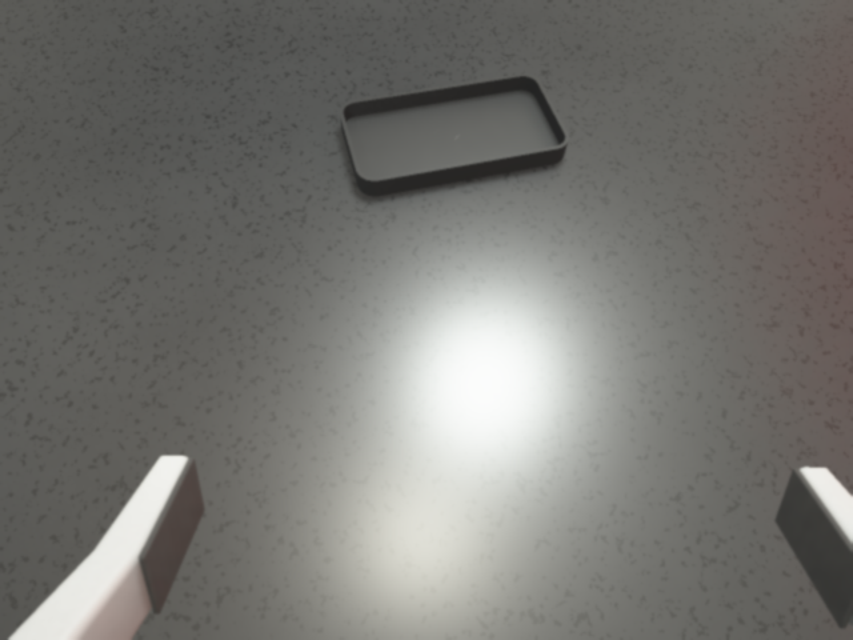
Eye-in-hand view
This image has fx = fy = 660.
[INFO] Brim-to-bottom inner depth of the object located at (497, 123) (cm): 0.9
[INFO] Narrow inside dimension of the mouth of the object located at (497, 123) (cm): 5.2
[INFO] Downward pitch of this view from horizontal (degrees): 59
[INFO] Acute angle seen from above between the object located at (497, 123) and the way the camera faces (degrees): 72
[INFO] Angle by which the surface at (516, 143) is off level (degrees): 0
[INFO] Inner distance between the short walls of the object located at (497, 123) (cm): 10.2
